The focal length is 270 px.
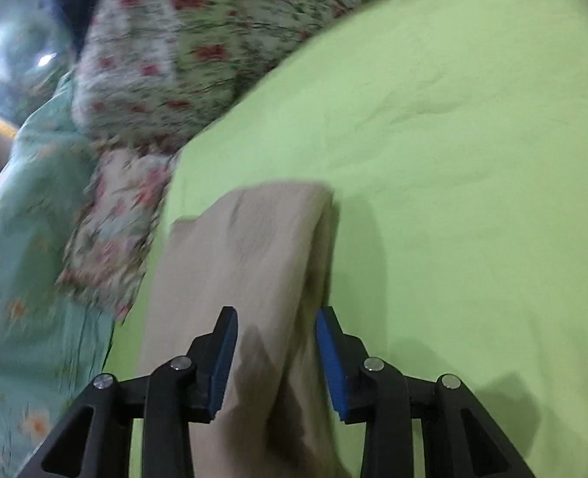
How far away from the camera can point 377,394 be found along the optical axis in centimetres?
6.4

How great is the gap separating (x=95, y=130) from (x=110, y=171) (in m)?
0.138

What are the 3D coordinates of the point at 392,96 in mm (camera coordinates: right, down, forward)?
(81, -114, 182)

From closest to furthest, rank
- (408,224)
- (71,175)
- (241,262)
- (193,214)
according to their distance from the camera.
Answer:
(408,224) < (241,262) < (193,214) < (71,175)

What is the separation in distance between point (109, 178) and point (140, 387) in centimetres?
60.1

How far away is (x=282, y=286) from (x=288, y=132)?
17.9 centimetres

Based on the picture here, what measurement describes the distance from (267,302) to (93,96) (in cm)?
59.1

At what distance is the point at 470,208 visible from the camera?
4.81 inches

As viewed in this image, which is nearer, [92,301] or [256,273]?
[256,273]

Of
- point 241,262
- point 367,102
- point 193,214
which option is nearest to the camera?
point 241,262

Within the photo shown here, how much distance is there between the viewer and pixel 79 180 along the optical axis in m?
0.493

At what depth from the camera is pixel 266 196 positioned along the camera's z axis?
0.649 ft

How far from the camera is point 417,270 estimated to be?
13.3 cm

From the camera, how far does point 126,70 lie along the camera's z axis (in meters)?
0.326

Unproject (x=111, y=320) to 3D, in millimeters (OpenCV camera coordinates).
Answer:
(-459, 205, 534)

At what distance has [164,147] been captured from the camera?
529mm

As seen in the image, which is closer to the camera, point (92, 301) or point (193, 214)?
point (193, 214)

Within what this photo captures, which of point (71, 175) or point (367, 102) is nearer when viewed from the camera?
point (367, 102)

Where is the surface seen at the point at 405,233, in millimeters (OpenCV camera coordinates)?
(65, -3, 147)

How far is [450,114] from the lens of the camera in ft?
0.474

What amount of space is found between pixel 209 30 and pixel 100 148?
44.4 centimetres

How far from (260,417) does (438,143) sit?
191 mm

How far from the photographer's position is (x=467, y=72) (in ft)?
0.450
